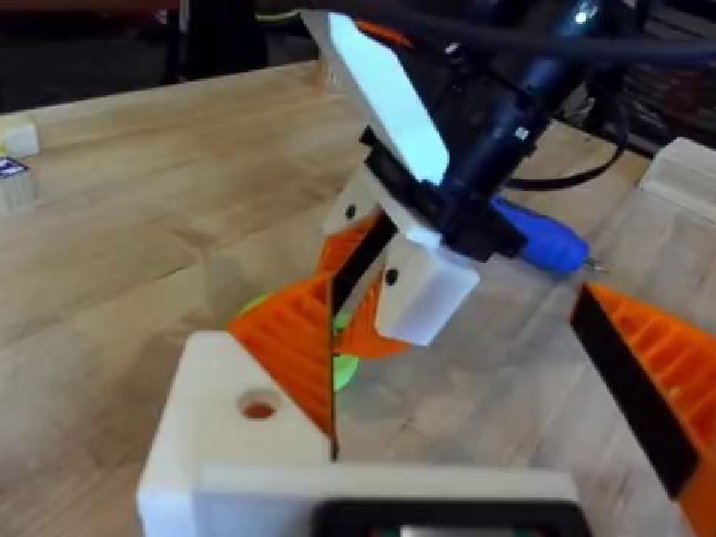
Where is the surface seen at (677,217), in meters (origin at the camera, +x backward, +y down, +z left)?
(-0.724, -0.066, -0.410)

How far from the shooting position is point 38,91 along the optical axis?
2283 millimetres

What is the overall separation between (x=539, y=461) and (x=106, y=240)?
361 mm

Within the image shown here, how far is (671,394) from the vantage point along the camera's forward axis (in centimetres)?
12.9

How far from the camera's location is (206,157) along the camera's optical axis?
575 millimetres

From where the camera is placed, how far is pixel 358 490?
0.084 m

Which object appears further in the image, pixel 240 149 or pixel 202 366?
pixel 240 149

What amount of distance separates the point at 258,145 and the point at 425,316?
1.314ft

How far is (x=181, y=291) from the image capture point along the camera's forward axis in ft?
1.326

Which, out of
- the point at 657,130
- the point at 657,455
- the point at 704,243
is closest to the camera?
the point at 657,455

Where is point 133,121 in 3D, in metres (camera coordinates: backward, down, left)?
(-0.604, -0.167, 0.255)

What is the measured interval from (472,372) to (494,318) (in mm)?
75

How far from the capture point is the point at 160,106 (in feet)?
2.137

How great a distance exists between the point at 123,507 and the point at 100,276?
7.39 inches

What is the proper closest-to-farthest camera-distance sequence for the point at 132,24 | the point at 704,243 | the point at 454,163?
the point at 454,163 → the point at 704,243 → the point at 132,24

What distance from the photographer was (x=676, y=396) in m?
0.129

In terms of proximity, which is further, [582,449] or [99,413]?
[582,449]

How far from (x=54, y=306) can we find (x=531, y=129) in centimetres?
32.4

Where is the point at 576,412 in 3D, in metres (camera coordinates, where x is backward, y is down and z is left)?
(-0.399, 0.104, -0.156)

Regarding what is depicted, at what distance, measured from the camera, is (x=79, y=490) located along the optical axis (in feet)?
0.891

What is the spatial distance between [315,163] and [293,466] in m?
0.556

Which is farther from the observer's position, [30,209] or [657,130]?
[657,130]

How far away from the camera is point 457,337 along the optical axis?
0.434 meters
